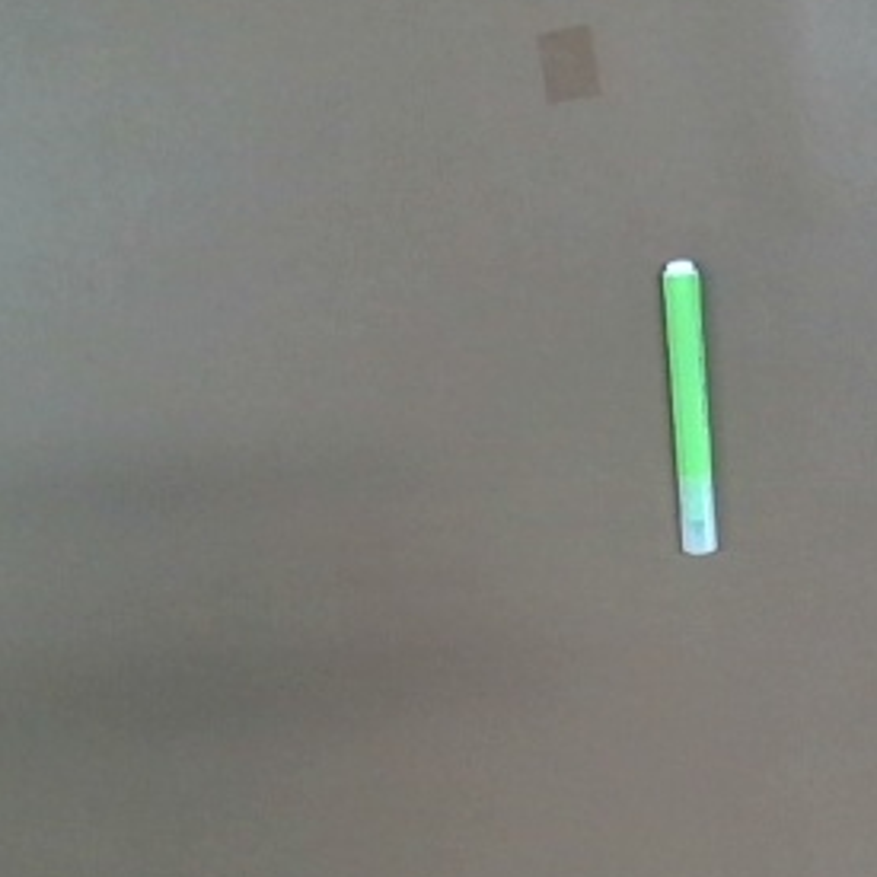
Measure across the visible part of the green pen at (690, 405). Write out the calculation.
Actual size ≈ 13.5 cm
Opposite edges: (680, 259), (701, 555)
Size in pixels = √((701 − 680)² + (555 − 259)²) = 297 px
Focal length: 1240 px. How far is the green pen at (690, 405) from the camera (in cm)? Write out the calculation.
Distance = focal length × actual size ÷ size in pixels = 1240 × 13.5 ÷ 297 = 56.4 cm
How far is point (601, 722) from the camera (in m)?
0.592
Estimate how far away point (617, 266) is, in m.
0.552
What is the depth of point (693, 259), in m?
0.551
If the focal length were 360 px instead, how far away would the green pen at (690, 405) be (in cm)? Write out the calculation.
Distance = focal length × actual size ÷ size in pixels = 360 × 13.5 ÷ 297 = 16.4 cm
